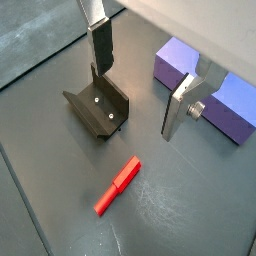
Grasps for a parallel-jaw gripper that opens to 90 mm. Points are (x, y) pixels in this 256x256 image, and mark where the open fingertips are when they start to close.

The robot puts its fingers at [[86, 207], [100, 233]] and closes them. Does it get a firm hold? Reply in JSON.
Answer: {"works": false, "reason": "slips"}

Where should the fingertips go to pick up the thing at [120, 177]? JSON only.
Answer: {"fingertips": [[111, 176], [126, 198]]}

